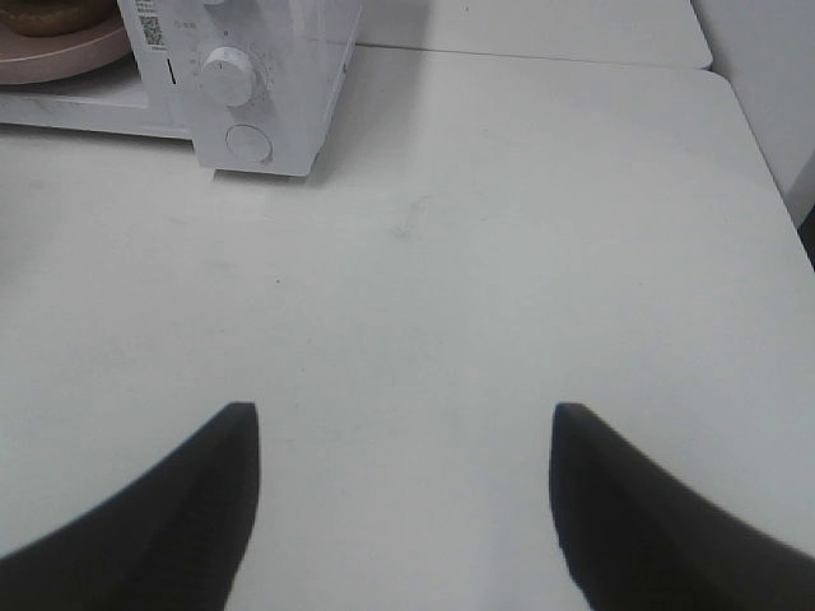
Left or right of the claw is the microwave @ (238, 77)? Going by the photo, left.
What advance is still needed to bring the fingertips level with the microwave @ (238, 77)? Approximately 0.362 meters.
